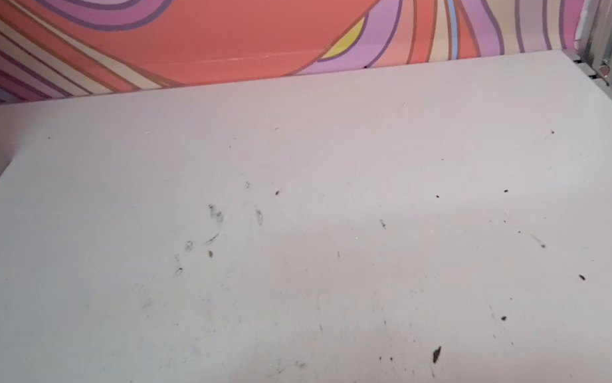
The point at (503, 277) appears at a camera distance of 22 centimetres.
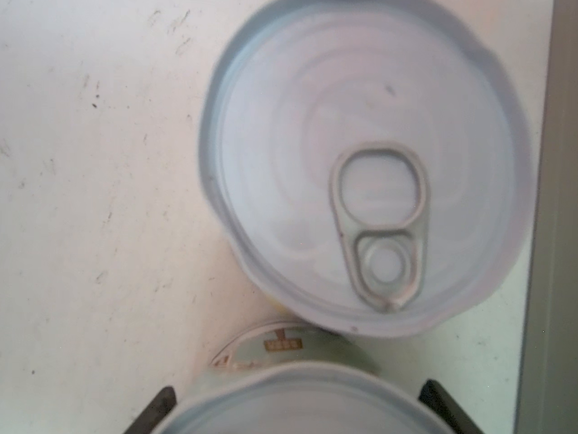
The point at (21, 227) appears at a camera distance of 11 centimetres.
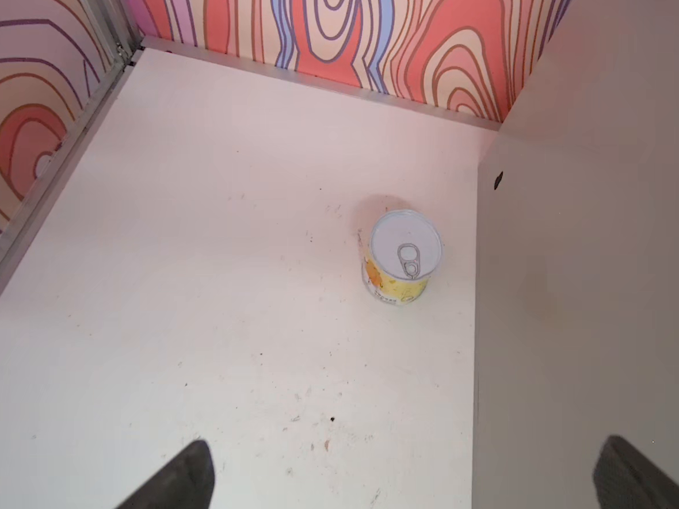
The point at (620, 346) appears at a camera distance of 18 centimetres.
